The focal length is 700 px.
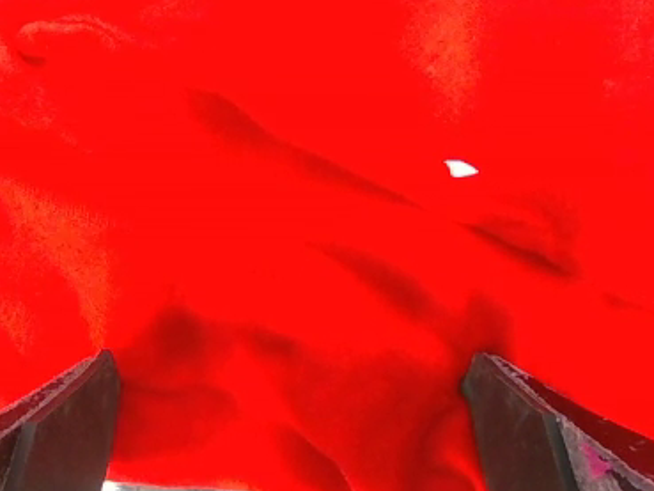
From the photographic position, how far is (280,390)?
0.482 ft

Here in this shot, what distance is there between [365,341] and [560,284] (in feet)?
0.14

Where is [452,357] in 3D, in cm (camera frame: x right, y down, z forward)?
(2.7, 2.4, 14.9)

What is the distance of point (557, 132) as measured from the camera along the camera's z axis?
5.62 inches

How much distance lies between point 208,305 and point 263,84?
0.05 meters

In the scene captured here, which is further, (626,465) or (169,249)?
(169,249)

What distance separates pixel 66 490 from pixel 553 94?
119 millimetres

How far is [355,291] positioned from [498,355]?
3.4 cm

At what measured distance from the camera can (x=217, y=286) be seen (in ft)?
0.49

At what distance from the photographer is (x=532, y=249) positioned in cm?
14.6

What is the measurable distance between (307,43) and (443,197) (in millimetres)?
41

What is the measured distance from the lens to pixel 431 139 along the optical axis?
0.14 m

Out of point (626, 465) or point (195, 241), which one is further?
point (195, 241)

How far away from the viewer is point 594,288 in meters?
0.15

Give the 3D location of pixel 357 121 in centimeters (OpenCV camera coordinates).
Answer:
(0.6, -2.5, 14.0)

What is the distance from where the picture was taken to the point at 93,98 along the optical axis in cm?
14.3

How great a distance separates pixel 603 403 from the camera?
0.486 ft

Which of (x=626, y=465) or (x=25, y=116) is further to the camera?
(x=25, y=116)

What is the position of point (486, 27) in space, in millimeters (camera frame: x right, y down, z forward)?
(31, -43, 140)

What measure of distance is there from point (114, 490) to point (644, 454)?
0.12 meters

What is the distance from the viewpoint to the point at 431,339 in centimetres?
14.8
